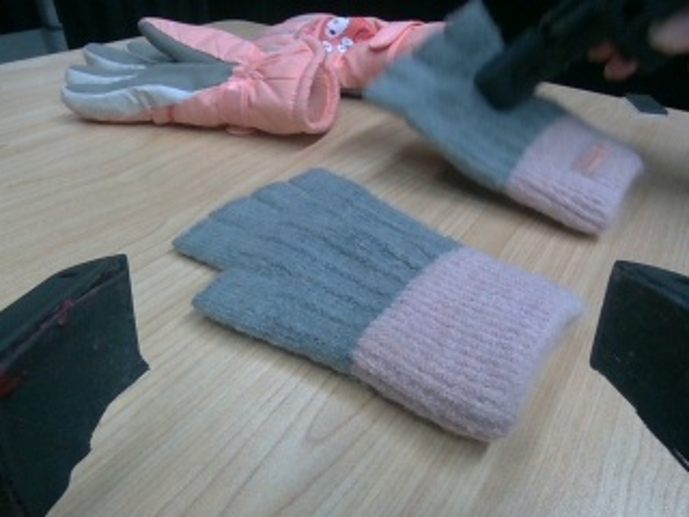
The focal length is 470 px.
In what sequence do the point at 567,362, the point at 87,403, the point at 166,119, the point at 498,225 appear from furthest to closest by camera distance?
the point at 166,119 → the point at 498,225 → the point at 567,362 → the point at 87,403

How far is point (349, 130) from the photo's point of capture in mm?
334

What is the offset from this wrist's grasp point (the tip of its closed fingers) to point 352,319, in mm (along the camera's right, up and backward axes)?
(-1, -14, -51)

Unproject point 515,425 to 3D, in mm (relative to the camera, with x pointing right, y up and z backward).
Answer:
(54, -53, -150)

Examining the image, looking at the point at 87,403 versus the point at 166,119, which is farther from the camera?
the point at 166,119

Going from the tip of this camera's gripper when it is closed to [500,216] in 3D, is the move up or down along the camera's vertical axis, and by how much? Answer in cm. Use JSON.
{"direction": "up", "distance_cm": 3.0}

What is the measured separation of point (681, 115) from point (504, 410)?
1.265 feet

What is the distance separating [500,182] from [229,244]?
144 mm

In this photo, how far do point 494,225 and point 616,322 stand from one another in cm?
16.0

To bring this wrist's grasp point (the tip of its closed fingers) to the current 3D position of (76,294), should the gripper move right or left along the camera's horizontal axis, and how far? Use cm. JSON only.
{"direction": "left", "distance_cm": 4.6}

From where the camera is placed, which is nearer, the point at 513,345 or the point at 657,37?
the point at 513,345

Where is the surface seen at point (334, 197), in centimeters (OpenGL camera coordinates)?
(-0.5, 3.1, -23.7)

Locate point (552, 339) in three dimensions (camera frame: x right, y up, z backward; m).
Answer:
(0.067, -0.026, -0.153)

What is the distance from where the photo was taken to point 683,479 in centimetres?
14.0

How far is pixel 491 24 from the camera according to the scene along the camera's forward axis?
0.272 m

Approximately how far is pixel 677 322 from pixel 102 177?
0.272 meters

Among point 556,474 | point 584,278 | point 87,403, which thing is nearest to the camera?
point 87,403

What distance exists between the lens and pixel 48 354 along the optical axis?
0.064m

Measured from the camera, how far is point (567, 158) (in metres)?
0.250

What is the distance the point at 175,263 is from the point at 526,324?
144mm

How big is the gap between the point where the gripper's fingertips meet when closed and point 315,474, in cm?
5.8

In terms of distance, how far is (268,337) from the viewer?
16.5cm

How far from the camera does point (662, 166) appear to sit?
31.2 cm

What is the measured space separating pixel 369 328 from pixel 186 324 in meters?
0.070

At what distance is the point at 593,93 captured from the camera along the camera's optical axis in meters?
0.431

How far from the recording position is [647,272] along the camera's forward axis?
0.277ft
